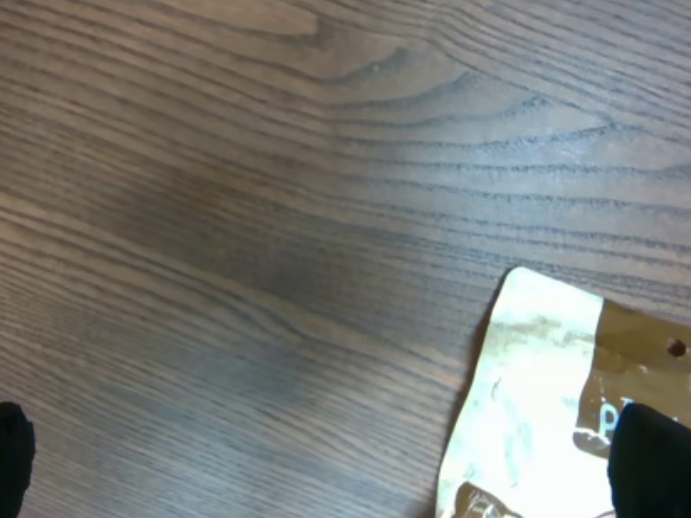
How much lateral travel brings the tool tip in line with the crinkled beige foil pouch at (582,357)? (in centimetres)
Right 12.1 cm.
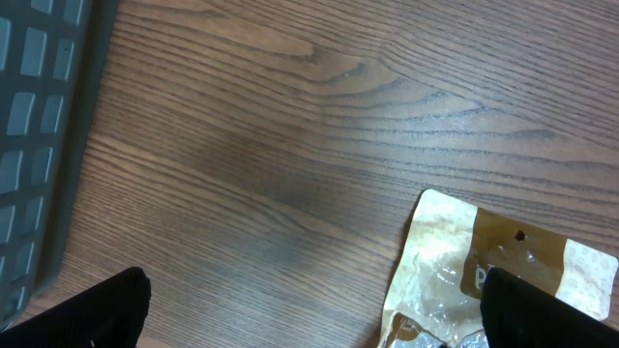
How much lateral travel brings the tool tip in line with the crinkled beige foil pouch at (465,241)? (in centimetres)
Right 12.1 cm.
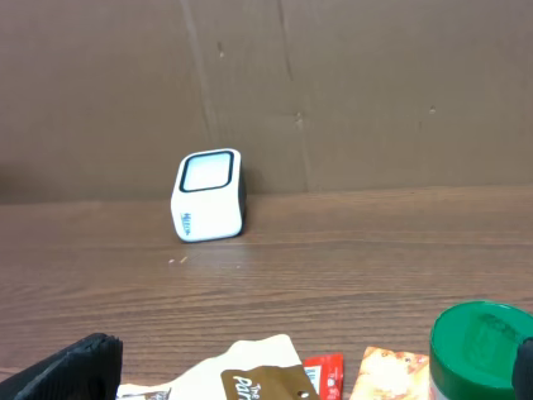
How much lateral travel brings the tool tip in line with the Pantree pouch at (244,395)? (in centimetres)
Left 5.2 cm.
